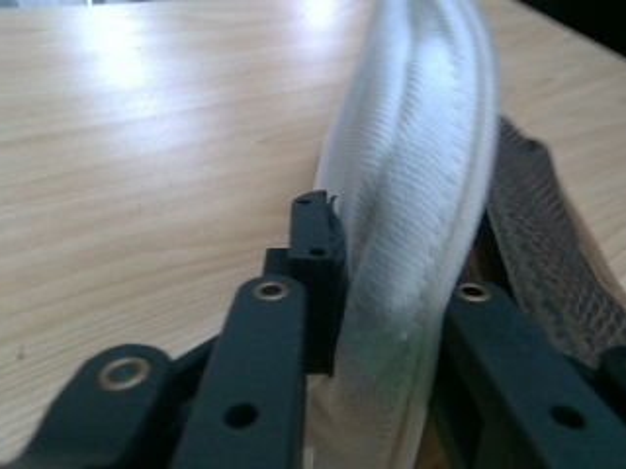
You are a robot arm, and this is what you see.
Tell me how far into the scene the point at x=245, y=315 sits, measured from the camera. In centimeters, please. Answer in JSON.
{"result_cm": 7.0}
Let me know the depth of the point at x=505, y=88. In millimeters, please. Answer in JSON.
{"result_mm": 375}
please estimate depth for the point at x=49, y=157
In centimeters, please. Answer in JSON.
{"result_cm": 22.4}
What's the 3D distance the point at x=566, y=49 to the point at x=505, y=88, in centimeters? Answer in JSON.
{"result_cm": 17.4}
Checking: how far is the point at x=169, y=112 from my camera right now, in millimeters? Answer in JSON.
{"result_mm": 268}
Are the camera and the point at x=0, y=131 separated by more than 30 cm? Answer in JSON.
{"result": false}
